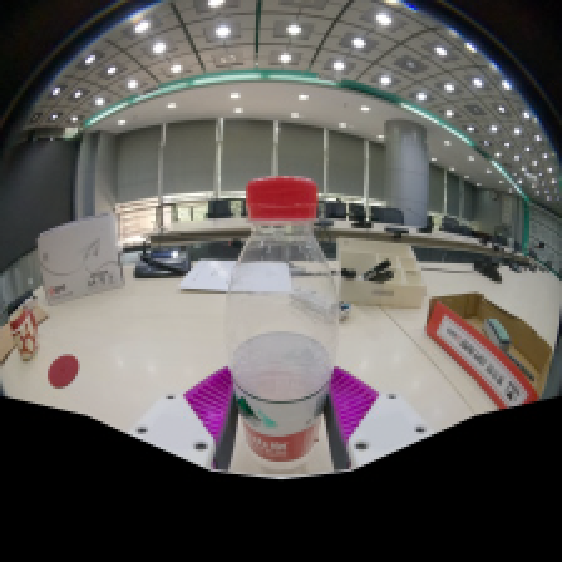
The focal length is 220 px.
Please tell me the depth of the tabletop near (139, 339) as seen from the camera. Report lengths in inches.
12 in from the camera.

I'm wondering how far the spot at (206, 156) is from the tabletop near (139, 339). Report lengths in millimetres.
Estimated: 5210 mm.

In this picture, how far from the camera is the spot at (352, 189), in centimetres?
Somewhere near 557 cm.

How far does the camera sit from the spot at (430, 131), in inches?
It's roughly 122 in from the lens.

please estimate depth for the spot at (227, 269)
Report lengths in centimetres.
Approximately 65 cm.

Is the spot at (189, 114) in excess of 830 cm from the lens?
No

